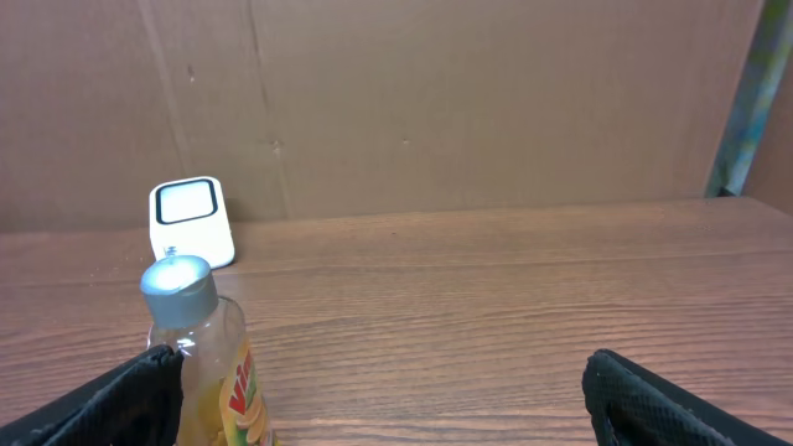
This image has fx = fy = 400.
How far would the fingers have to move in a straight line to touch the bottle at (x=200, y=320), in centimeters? 13.2 centimetres
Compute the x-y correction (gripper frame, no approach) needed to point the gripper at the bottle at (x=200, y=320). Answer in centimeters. left 9.2 centimetres and down 5.0 centimetres
